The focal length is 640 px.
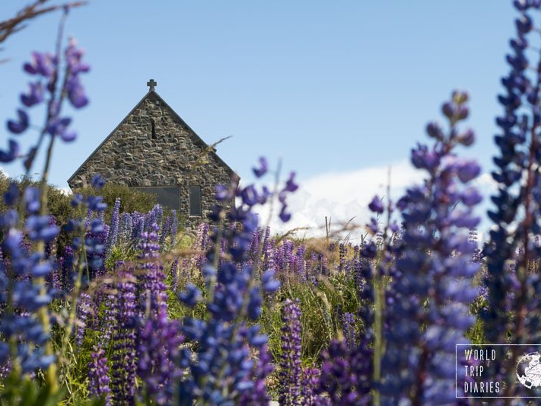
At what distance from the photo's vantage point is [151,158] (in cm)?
2812

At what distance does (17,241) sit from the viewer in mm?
1818

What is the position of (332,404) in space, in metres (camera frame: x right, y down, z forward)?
(0.26, 0.84, 2.66)

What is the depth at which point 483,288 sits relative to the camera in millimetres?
6481

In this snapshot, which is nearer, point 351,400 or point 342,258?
point 351,400

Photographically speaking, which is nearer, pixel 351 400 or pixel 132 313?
pixel 351 400

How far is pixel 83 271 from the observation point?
15.6ft

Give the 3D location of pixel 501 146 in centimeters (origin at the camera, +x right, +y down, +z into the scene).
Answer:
(74, -18, 206)

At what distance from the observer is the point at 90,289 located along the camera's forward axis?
2.32 m

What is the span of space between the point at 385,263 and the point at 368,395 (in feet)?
1.97

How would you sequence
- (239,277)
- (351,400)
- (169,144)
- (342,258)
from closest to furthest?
1. (239,277)
2. (351,400)
3. (342,258)
4. (169,144)

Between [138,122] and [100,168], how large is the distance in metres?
2.69

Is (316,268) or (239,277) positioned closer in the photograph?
(239,277)

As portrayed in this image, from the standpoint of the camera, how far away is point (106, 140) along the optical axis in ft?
92.3

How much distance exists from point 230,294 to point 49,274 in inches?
142

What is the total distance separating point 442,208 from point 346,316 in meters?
3.04

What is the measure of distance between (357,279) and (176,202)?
75.1 feet

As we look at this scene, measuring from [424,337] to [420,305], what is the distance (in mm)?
105

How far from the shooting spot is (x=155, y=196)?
85.1 feet

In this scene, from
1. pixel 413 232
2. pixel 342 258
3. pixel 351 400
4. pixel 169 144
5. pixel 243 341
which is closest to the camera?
pixel 413 232

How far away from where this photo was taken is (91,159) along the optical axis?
91.7 ft

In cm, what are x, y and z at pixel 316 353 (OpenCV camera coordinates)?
(43, 141, 598)

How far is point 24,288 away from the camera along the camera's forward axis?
5.93 ft
